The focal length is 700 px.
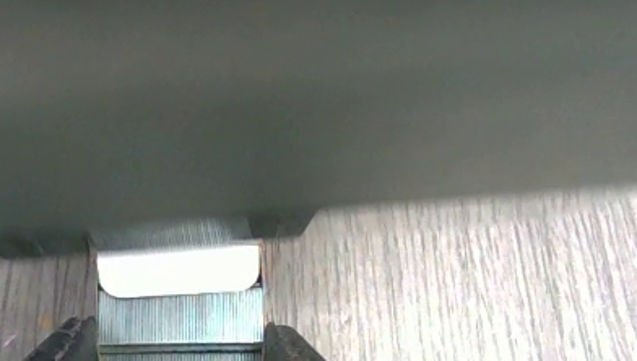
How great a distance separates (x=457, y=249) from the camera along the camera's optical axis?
178 millimetres

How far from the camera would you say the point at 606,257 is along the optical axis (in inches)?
7.22

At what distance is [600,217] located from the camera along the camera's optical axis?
7.47 inches

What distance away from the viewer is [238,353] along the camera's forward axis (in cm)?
14.2

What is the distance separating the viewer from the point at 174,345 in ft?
0.458

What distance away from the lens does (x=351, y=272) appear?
0.558 feet

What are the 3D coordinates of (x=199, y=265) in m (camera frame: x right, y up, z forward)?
(-0.026, -0.018, 0.147)

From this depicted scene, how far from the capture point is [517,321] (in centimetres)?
17.0

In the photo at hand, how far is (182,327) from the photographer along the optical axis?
0.462 ft

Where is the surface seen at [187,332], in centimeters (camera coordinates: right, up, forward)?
(-2.7, -3.1, 14.0)

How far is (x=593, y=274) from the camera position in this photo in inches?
7.11
